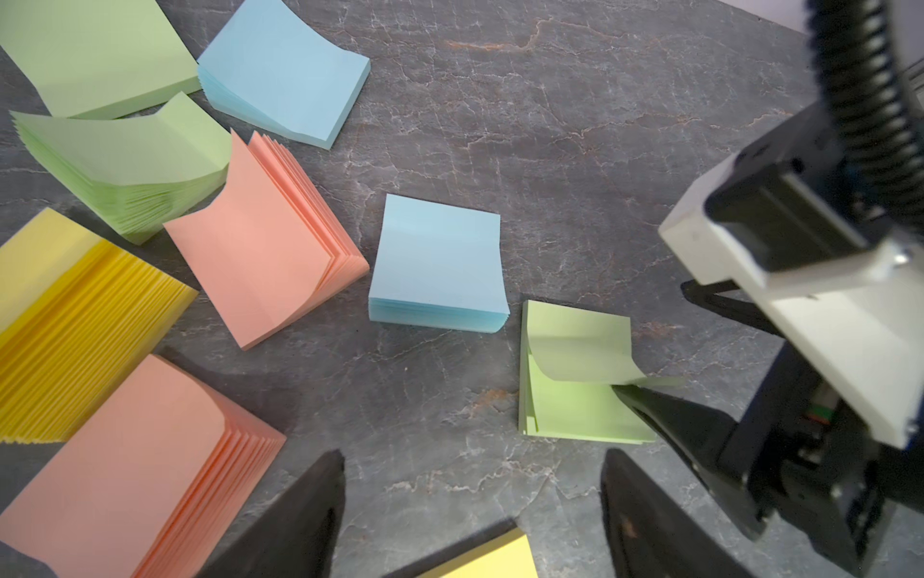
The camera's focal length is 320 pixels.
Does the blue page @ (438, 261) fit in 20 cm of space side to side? Yes
